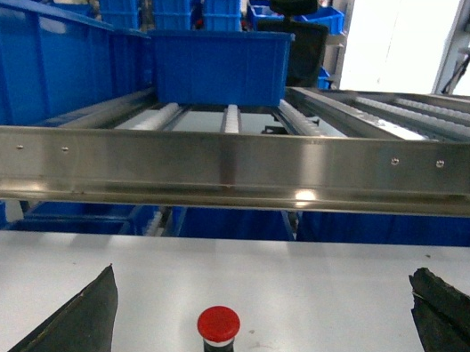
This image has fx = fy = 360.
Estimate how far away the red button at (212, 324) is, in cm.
31.6
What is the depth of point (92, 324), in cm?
8.7
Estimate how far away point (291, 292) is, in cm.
44.6
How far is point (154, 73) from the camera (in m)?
0.881
